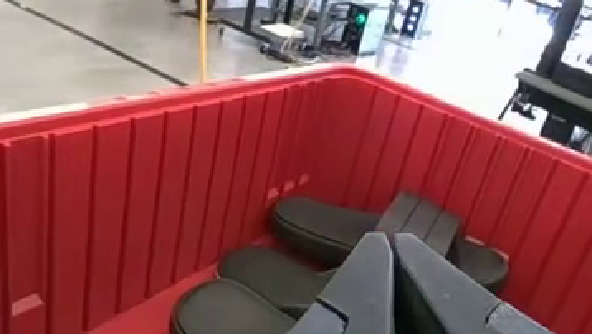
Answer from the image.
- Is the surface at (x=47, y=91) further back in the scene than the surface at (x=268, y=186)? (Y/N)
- Y
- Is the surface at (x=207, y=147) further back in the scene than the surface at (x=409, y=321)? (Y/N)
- Y
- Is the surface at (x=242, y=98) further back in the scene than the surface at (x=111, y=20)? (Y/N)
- N
